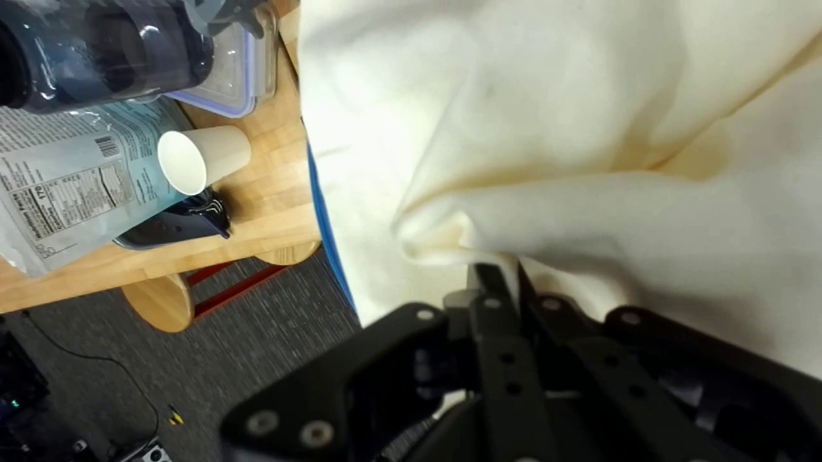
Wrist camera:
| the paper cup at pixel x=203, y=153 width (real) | 2.8 inches. |
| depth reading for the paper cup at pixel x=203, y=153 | 22.7 inches. |
